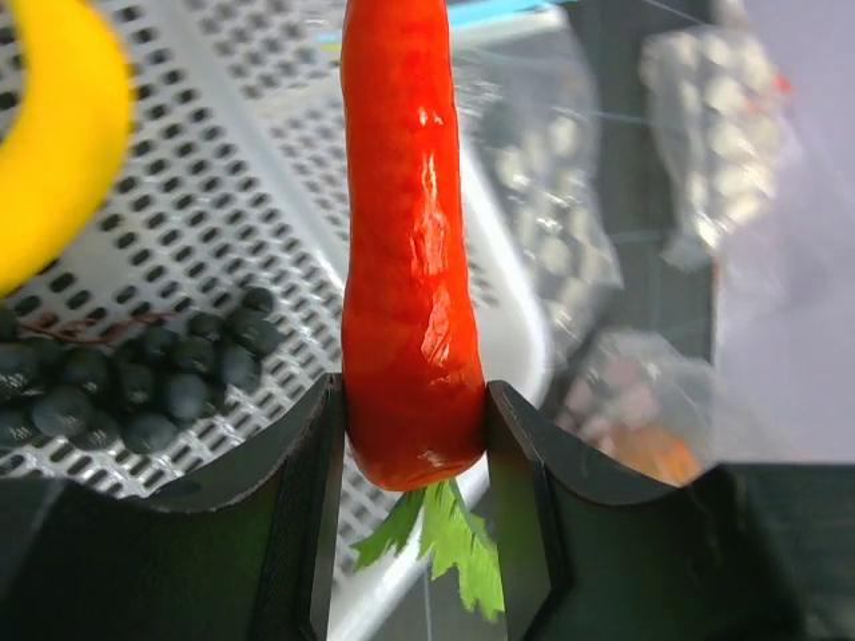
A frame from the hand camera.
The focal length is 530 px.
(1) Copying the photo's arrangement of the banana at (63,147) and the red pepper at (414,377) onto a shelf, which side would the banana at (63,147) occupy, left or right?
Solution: left
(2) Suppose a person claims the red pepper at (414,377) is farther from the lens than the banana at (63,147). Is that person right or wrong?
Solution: wrong
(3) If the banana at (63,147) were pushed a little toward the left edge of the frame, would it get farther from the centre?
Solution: yes
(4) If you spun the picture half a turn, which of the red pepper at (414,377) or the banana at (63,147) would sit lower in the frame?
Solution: the banana
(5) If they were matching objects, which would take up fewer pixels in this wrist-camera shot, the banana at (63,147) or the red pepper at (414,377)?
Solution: the banana
